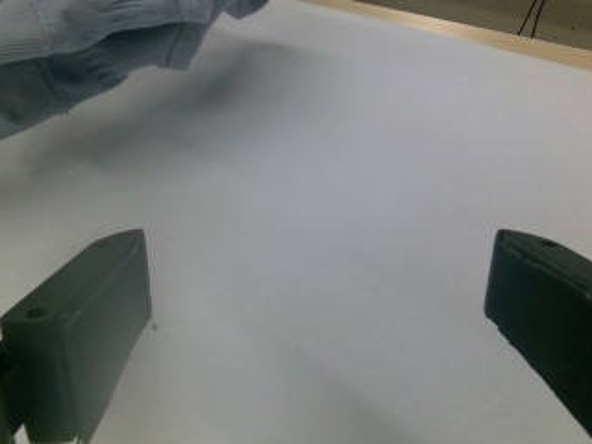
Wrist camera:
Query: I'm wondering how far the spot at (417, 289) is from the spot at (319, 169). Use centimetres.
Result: 9.7 cm
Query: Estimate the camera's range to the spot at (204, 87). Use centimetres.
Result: 32.8 cm
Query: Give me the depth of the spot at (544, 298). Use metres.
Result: 0.079 m
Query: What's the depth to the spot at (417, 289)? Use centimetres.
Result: 18.3 cm
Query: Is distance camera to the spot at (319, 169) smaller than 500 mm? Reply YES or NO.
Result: YES
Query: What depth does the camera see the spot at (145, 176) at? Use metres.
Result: 0.245 m
